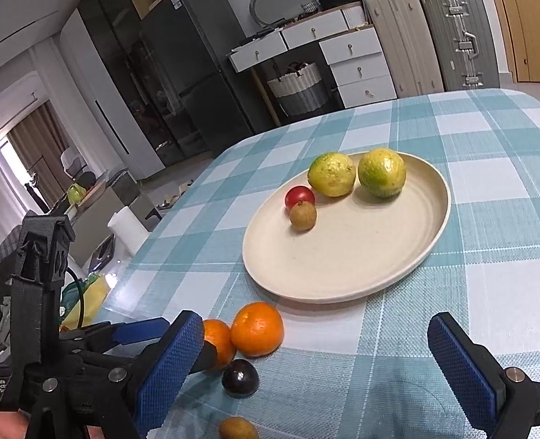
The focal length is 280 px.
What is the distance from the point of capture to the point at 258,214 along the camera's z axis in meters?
0.317

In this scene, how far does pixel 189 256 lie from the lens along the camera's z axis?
1.243ft

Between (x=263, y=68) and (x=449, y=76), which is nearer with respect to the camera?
(x=449, y=76)

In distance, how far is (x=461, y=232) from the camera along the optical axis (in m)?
0.197

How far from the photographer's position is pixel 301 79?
171.2 cm

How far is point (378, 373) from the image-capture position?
151 mm

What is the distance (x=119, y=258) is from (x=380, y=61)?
1682 mm

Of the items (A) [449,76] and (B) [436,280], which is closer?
(B) [436,280]

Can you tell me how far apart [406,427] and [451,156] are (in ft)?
0.973

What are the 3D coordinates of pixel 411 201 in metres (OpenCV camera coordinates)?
(0.138, -0.019, 0.249)

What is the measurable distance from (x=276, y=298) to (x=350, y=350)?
9.0 cm

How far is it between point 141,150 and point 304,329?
3398mm

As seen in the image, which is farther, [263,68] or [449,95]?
[263,68]

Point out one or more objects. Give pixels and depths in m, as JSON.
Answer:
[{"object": "plate", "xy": [348, 279], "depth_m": 0.218}]

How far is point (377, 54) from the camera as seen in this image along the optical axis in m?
1.388

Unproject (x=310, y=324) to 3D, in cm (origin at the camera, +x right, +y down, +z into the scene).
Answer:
(3.1, 8.2, 20.7)

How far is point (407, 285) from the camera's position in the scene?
0.621 ft

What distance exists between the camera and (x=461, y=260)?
0.589 ft
